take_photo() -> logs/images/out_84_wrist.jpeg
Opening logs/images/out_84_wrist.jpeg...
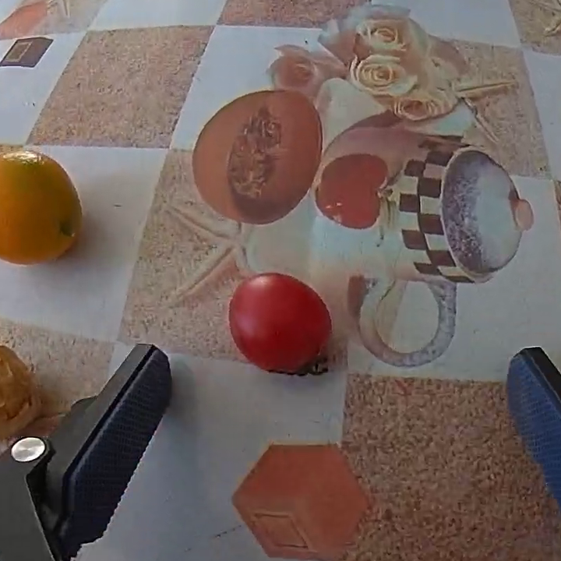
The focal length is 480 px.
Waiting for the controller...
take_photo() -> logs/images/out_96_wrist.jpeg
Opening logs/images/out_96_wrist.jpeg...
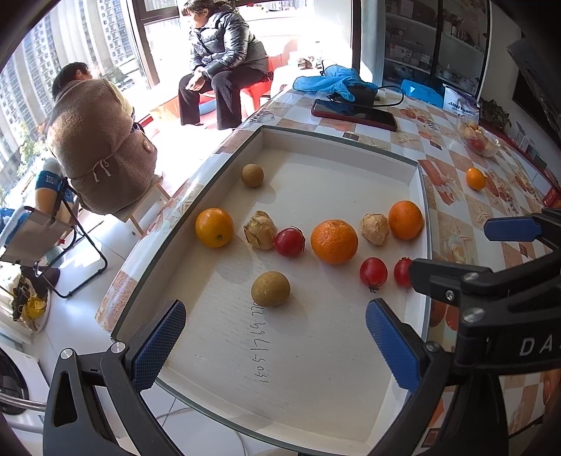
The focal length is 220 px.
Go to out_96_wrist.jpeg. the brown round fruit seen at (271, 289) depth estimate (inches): 5.7
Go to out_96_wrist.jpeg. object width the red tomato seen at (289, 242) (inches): 1.0
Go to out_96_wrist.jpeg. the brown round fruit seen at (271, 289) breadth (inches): 1.1
